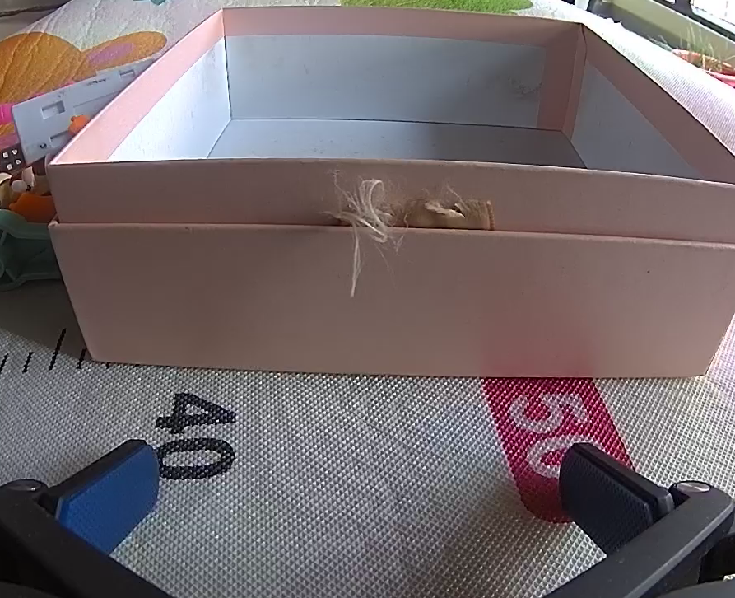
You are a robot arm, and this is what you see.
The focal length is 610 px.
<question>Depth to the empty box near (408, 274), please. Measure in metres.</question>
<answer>0.157 metres</answer>
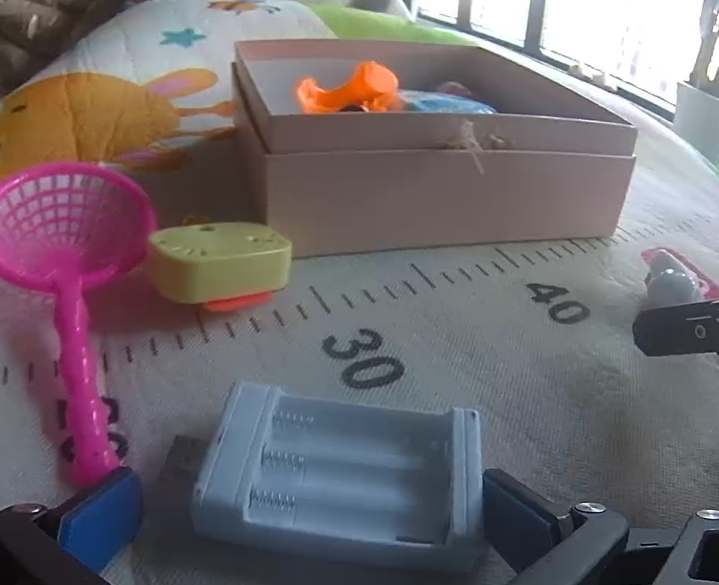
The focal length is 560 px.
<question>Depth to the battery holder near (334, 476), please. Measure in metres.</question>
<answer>0.144 metres</answer>
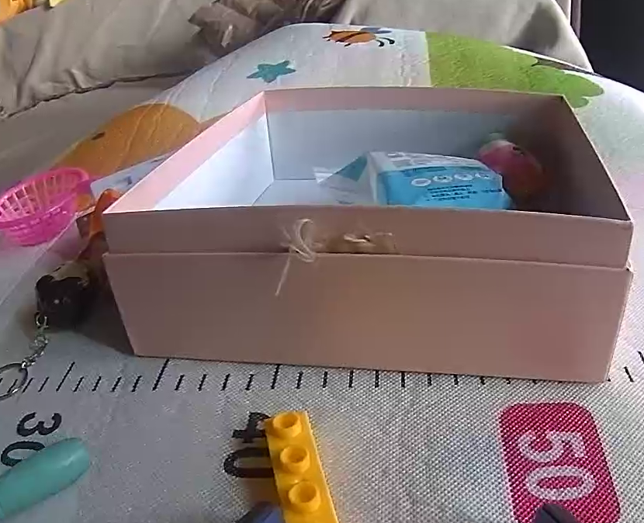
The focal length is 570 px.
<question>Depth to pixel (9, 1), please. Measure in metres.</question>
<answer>1.431 metres</answer>
